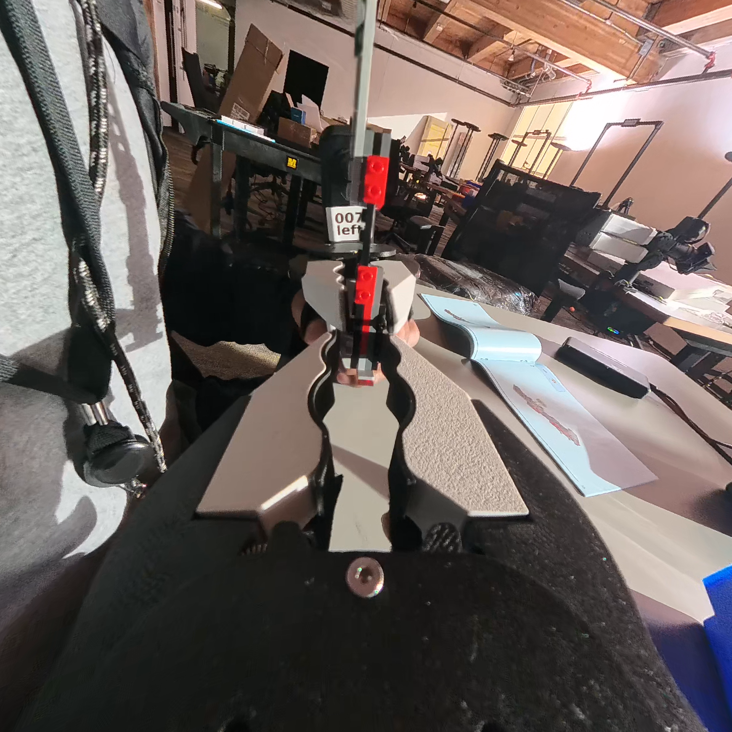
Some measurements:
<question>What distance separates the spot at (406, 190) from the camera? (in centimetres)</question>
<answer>approximately 353.1 centimetres</answer>
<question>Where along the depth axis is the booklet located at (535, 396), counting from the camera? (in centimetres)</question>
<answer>approximately 38.5 centimetres</answer>
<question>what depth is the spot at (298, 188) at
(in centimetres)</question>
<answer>approximately 226.7 centimetres</answer>
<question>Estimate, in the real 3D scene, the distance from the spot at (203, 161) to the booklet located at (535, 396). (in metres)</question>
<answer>approximately 2.629 metres</answer>
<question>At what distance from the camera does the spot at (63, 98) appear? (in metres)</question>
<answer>approximately 0.115 metres</answer>
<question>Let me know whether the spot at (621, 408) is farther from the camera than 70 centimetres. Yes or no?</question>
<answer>no</answer>
